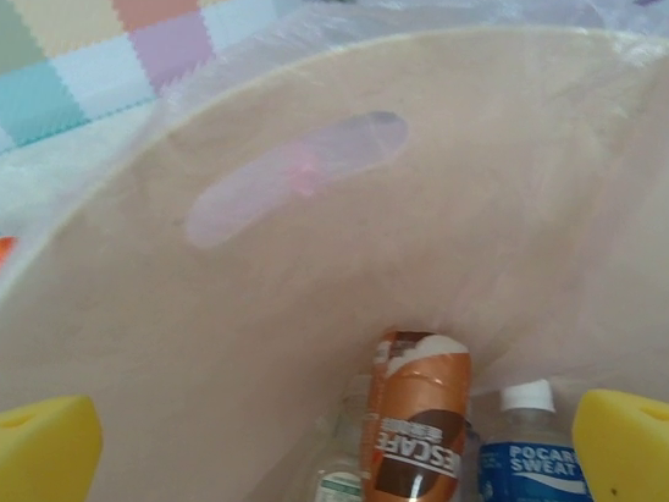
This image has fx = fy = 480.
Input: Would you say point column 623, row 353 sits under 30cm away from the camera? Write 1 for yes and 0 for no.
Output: 1
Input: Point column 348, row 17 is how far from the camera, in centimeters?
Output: 14cm
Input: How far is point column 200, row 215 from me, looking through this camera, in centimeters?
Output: 15cm
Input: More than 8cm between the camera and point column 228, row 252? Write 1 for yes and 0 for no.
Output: 1
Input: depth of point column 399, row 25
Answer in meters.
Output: 0.14m
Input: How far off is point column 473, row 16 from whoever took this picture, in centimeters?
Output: 15cm
